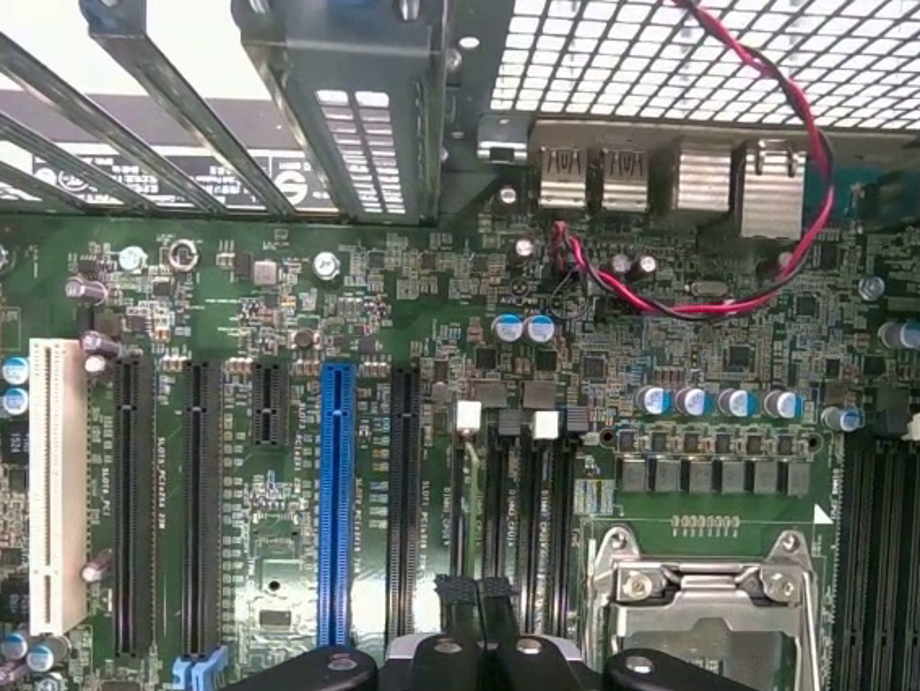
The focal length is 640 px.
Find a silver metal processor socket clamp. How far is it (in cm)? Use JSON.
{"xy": [709, 595], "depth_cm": 19.6}
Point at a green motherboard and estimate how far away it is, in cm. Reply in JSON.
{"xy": [256, 408], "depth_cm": 19.1}
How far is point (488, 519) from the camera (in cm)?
19.9
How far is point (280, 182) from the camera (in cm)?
15.6
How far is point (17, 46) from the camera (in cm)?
9.3
